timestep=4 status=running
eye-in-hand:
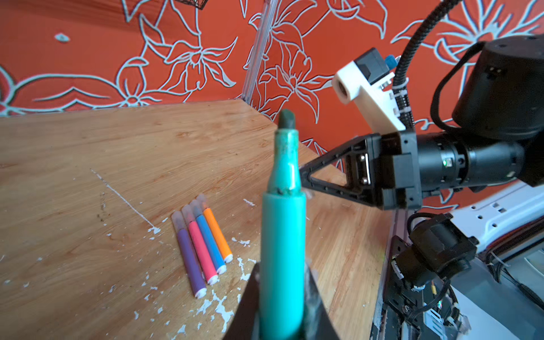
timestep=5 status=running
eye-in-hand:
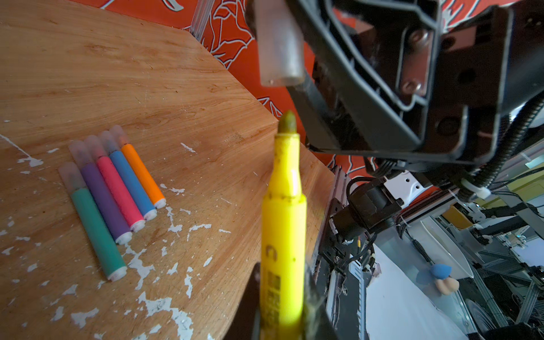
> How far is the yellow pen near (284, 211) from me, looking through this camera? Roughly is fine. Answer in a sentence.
The distance from the camera to the yellow pen near (284, 211) is 57 mm.
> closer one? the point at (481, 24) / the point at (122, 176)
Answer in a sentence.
The point at (481, 24) and the point at (122, 176) differ in depth, and the closer of them is the point at (481, 24).
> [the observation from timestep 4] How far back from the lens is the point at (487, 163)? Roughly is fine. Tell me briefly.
The camera depth at the point at (487, 163) is 173 mm.
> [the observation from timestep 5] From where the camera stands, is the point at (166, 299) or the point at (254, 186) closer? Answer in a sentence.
Of the point at (166, 299) and the point at (254, 186), nearest the camera position is the point at (166, 299).
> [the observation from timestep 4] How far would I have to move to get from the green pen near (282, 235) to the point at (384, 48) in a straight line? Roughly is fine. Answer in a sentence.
A string stretched from the green pen near (282, 235) to the point at (384, 48) would measure 700 mm.
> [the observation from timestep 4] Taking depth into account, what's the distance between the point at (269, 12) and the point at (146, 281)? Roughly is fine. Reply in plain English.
Straight-line distance, the point at (269, 12) to the point at (146, 281): 842 mm.
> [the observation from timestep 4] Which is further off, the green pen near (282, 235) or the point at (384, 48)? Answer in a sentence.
Comparing the point at (384, 48) and the green pen near (282, 235), the more distant object is the point at (384, 48).
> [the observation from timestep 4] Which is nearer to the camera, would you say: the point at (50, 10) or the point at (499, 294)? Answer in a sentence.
Checking the point at (50, 10) against the point at (499, 294), the one with less depth is the point at (50, 10).
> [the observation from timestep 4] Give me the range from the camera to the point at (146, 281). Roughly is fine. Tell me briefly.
The camera depth at the point at (146, 281) is 250 mm.
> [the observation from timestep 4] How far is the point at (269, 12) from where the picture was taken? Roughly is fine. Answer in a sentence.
The range from the camera to the point at (269, 12) is 725 mm.
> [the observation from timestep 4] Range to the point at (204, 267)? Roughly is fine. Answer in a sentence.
The point at (204, 267) lies at roughly 276 mm from the camera.
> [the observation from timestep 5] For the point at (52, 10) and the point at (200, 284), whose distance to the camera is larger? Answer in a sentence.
Checking the point at (52, 10) against the point at (200, 284), the farther from the camera turns out to be the point at (52, 10).
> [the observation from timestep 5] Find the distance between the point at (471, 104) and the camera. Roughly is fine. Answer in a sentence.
The camera sees the point at (471, 104) at a depth of 82 mm.
